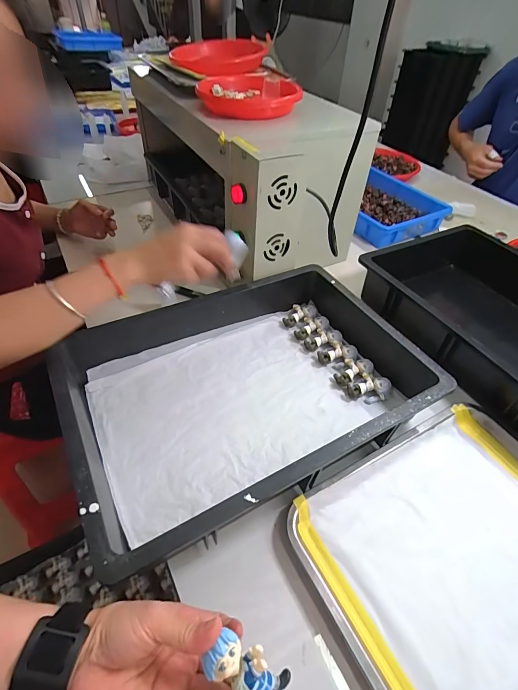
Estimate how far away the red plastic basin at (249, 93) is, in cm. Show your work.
Edges: (195, 94), (303, 94)
True span ≈ 19.1 cm
Span in pixels = 303 - 195 = 108 px
Focal length ≈ 360 px
Depth = focal length × true span / span in pixels = 360 × 19.1 / 108 = 63.7 cm
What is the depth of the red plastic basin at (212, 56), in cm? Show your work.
Edges: (170, 59), (268, 52)
True span ≈ 22.5 cm
Span in pixels = √((268 - 170)² + (59 - 52)²) = 98 px
Depth = focal length × true span / span in pixels = 360 × 22.5 / 98 = 82.7 cm
